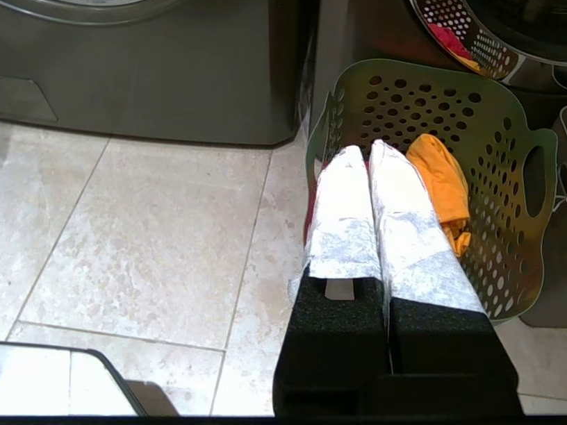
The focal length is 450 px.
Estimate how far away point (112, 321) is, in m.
0.73
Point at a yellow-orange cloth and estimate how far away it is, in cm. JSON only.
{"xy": [439, 181], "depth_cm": 73.4}
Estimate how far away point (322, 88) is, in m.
0.78
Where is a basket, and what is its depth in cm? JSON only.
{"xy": [495, 134], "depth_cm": 69.9}
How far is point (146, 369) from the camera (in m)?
0.70
